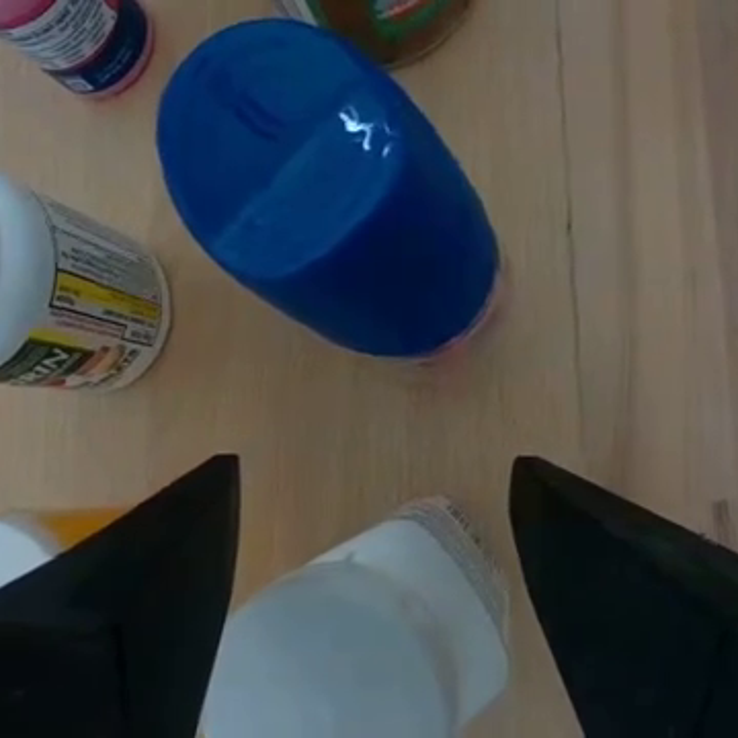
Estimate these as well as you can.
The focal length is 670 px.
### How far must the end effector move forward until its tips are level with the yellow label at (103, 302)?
roughly 0.072 m

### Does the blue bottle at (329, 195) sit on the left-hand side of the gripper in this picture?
yes

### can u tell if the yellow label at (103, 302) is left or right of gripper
left

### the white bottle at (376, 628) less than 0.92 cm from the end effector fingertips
no

